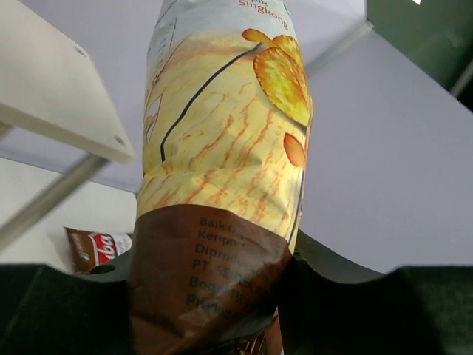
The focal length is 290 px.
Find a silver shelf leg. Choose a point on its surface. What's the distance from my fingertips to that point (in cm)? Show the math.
Where the fingertips would meet: pixel (233, 217), depth: about 14.9 cm
Silver shelf leg: pixel (55, 194), depth: about 33.6 cm
Forward = object depth - fingertip depth = 33.6 - 14.9 = 18.7 cm
Right of the fingertips: about -21.3 cm
Down from the fingertips: about -0.3 cm
Straight-line distance = sqrt(forward^2 + right^2 + down^2) = sqrt(18.7^2 + (-21.3)^2 + (-0.3)^2) = 28.3 cm
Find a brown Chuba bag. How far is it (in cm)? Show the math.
Pixel: (229, 110)
Edges: (143, 171), (302, 185)
Apparent span = sqrt((302 - 143)^2 + (185 - 171)^2) = 160 px
Physical span: about 5.3 cm
Distance = focal length * physical span / apparent span = 290 * 5.3 / 160 = 9.6 cm
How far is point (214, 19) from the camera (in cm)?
11.3
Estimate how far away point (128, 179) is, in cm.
92.5
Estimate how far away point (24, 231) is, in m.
0.350
